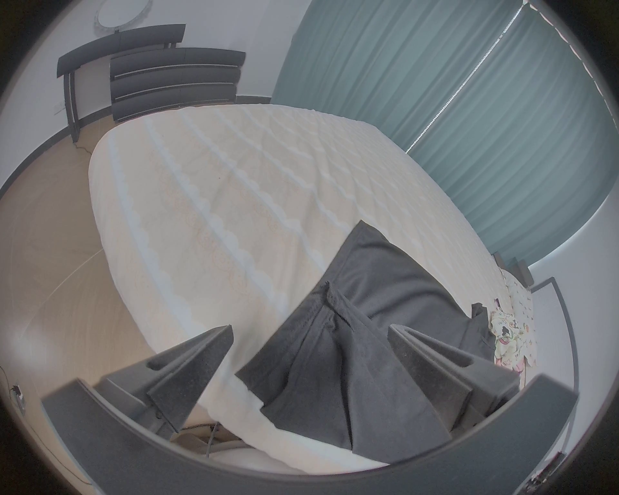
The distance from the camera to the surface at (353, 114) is 128.2 cm.
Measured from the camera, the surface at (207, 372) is 6.3 cm away.
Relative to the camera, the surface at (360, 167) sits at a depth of 41.0 cm.
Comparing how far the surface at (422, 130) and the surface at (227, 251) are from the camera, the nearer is the surface at (227, 251).
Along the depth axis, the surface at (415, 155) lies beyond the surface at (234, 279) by 101.0 cm.
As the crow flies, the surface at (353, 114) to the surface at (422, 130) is 64.3 cm.
